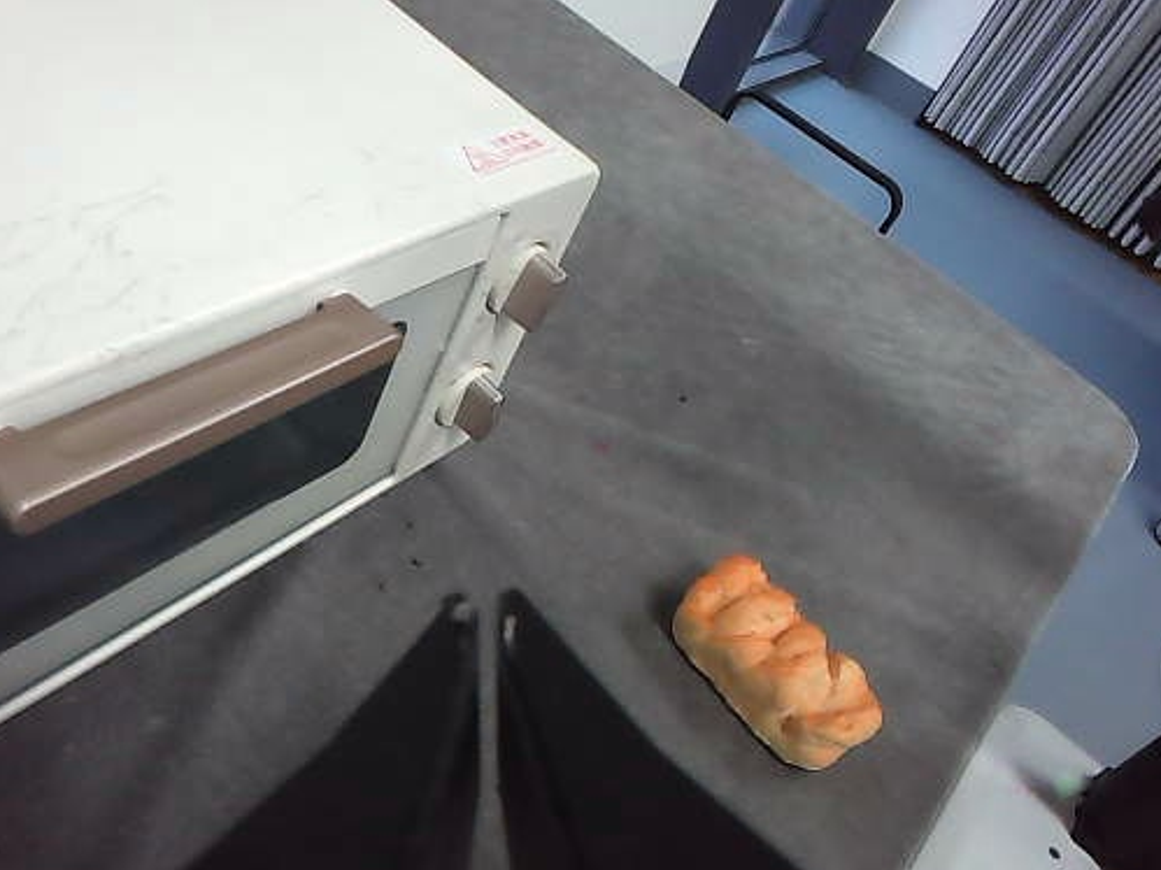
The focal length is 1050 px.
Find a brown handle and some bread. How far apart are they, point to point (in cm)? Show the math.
Brown handle: pixel (45, 473), depth ~ 26.4 cm
Bread: pixel (806, 701), depth ~ 49.1 cm
Offset in the image plane ~ 28.7 cm
Depth offset = 49.1 - 26.4 = 22.7 cm
Straight-line distance = sqrt(offset in the image plane**2 + depth offset**2) = sqrt(28.7**2 + 22.7**2) = 36.6 cm
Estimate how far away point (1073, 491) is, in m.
0.770
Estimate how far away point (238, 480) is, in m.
0.402
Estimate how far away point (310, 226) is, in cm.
35.1
